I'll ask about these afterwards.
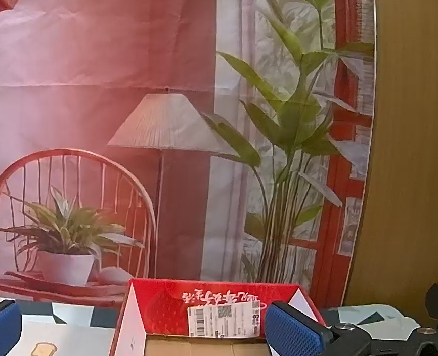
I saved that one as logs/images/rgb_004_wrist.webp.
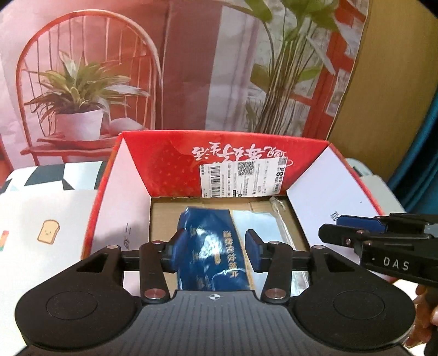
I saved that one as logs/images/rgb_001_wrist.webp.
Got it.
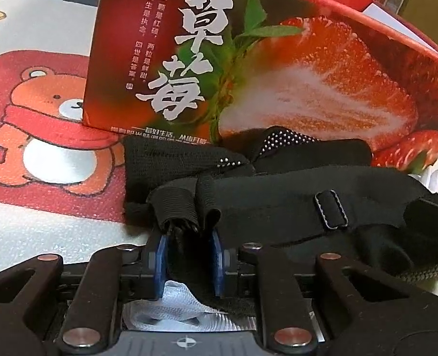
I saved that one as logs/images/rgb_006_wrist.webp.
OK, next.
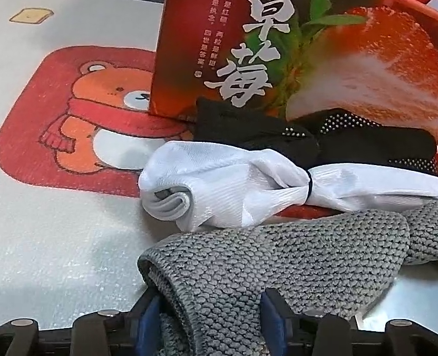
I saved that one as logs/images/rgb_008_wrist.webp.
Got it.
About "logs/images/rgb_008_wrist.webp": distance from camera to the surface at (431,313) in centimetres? 19.7
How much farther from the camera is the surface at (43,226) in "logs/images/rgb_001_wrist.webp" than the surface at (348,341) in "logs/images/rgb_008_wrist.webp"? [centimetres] 16.5
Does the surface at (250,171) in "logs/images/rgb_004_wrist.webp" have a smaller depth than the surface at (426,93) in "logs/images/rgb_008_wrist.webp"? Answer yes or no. no
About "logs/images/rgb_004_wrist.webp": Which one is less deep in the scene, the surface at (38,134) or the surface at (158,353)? surface at (158,353)
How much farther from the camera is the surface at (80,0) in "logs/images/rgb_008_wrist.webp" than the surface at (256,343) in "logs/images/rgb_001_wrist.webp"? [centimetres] 37.7
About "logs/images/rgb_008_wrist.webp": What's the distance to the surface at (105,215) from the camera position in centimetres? 19.9
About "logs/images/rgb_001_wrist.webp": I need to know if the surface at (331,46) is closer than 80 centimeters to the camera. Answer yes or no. yes
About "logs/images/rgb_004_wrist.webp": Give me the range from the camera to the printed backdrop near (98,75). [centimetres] 77.8
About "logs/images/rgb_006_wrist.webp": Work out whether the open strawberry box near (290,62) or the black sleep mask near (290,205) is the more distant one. open strawberry box
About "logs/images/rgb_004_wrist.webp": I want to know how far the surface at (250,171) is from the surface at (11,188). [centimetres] 56.4
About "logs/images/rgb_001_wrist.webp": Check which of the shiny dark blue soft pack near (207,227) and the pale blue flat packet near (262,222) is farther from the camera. pale blue flat packet
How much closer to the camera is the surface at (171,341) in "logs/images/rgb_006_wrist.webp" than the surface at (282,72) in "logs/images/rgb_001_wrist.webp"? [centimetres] 36.9
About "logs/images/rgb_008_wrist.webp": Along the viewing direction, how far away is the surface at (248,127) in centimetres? 22.8
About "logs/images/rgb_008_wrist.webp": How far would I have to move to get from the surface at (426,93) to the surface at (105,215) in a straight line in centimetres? 22.8
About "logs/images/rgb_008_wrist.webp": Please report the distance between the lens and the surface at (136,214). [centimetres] 20.5
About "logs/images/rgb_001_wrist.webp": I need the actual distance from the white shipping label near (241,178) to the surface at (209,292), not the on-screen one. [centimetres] 25.2
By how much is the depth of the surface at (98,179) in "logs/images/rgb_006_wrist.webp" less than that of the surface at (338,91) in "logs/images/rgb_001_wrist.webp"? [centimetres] 26.9
